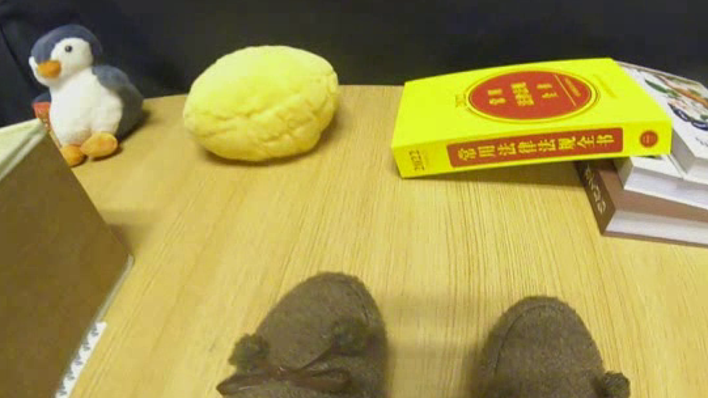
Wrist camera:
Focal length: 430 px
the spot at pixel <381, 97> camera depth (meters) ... 0.58
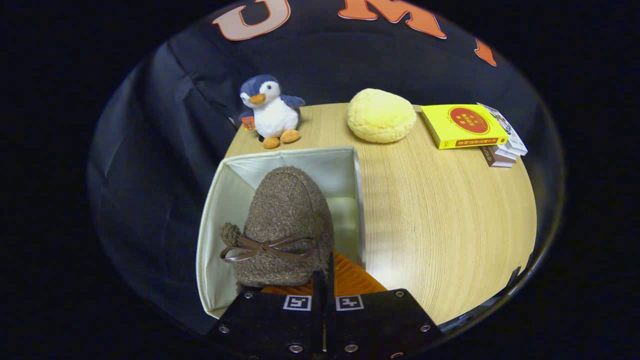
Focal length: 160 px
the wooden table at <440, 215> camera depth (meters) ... 0.28
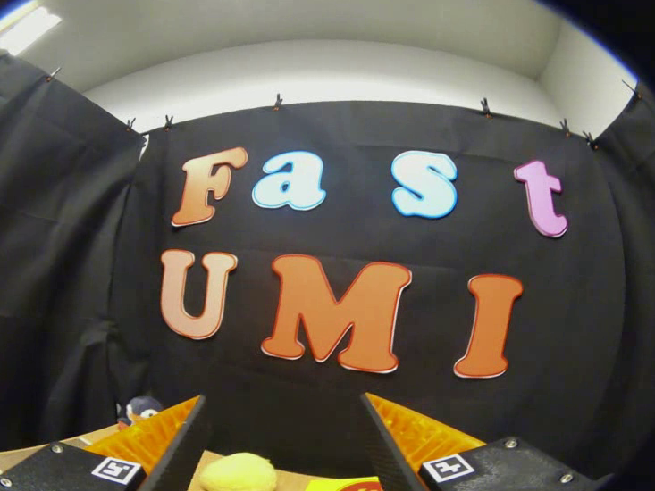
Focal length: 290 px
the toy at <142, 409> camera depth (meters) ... 0.49
